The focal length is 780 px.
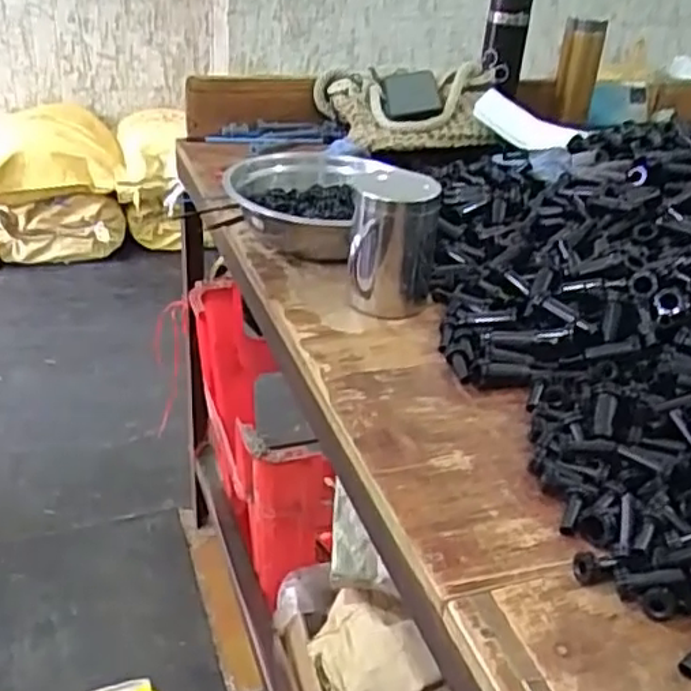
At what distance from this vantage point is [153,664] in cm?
120.3

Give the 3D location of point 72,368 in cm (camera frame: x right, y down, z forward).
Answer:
(-65.6, 5.6, 187.5)

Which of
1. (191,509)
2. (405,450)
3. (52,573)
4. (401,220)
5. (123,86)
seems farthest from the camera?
(123,86)

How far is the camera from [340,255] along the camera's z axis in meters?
0.804

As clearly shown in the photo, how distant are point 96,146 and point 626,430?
2079 millimetres

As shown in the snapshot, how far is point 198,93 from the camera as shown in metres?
1.109

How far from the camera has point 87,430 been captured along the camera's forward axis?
168.1 centimetres

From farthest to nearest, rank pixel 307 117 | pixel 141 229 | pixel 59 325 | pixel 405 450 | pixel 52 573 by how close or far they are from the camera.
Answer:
pixel 141 229, pixel 59 325, pixel 52 573, pixel 307 117, pixel 405 450

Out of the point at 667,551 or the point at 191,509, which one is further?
the point at 191,509

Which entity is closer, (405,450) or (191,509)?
(405,450)

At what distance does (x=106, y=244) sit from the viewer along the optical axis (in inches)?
89.51

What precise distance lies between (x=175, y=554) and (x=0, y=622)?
29.9cm

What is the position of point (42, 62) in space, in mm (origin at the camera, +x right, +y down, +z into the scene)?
(-982, -919, 2542)

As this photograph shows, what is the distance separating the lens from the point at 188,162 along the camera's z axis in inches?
41.81

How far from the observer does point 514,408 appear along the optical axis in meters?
0.619

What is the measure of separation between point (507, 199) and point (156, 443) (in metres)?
0.959

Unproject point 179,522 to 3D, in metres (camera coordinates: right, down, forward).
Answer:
(-0.310, 0.331, 1.453)

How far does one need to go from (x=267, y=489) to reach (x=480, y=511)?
1.665 ft

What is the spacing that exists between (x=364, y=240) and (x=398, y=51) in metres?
2.070

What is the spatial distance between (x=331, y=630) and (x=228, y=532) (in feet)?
1.051

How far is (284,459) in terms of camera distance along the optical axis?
0.927 m

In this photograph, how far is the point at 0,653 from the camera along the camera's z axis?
1.200 meters

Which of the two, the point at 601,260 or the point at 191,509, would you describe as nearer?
the point at 601,260
